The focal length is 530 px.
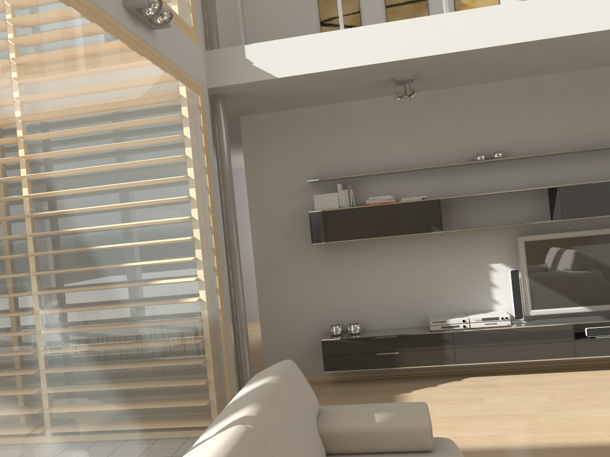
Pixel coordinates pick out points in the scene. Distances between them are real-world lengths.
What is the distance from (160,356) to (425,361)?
2677mm

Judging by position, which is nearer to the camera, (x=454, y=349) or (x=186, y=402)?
(x=186, y=402)

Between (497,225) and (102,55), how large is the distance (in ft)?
11.6

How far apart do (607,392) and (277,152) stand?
11.5 feet

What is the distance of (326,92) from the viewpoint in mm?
4733

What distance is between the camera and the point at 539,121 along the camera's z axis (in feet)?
16.0

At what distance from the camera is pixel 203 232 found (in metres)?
3.83

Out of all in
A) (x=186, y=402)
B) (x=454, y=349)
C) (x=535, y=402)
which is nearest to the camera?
(x=186, y=402)

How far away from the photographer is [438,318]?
16.0ft

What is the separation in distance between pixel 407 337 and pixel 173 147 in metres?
2.71

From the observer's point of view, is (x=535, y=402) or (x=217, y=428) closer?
(x=217, y=428)

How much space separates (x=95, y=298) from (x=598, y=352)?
13.7 feet

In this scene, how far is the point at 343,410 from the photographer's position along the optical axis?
2.61m

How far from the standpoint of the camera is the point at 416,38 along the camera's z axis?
3.98 metres

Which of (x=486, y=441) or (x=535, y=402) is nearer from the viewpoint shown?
(x=486, y=441)

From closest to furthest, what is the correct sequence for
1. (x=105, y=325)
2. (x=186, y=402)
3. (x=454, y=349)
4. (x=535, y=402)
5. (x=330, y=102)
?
(x=105, y=325) < (x=186, y=402) < (x=535, y=402) < (x=454, y=349) < (x=330, y=102)

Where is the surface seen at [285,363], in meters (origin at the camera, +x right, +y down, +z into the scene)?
(-0.09, 0.66, 2.57)

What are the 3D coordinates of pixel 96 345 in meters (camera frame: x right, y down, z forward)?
(-0.92, 0.52, 2.34)

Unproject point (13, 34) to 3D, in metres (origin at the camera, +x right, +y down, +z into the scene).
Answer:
(-1.10, -0.74, 2.00)

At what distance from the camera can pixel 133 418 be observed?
2588 mm

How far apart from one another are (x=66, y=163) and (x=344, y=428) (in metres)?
1.70

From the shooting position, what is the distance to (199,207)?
12.5 ft

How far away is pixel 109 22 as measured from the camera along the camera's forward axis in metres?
2.74
